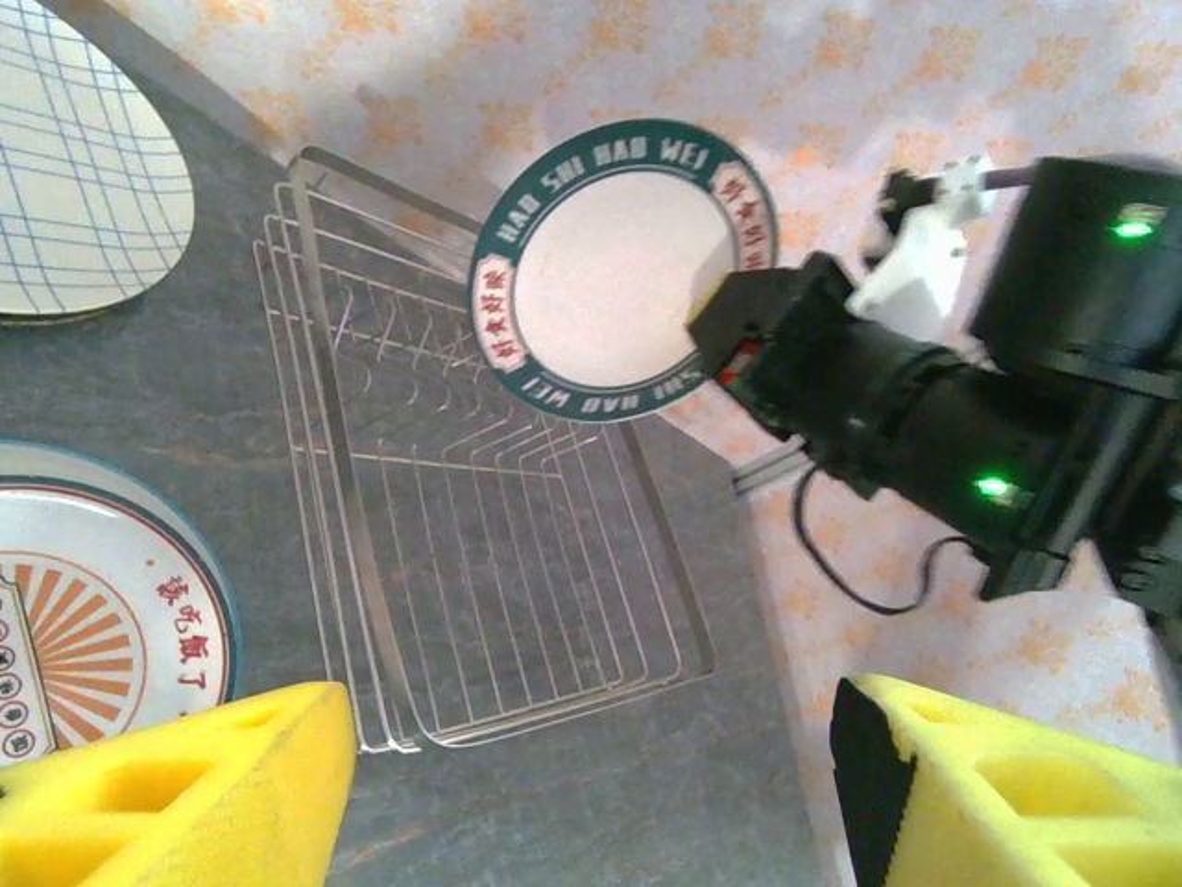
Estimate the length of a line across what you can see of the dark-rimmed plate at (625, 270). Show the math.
True size ≈ 17.7 cm
Edges: (531, 403), (699, 128)
Size in pixels = √((699 − 531)² + (403 − 128)²) = 322 px
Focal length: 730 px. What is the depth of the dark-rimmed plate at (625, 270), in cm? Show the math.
Distance = focal length × true size ÷ size in pixels = 730 × 17.7 ÷ 322 = 40.1 cm
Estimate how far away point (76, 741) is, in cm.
32.7
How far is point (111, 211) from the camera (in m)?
0.447
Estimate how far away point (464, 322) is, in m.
0.724
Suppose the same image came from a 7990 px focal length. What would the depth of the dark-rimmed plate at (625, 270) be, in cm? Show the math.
Distance = focal length × true size ÷ size in pixels = 7990 × 17.7 ÷ 322 = 439.2 cm
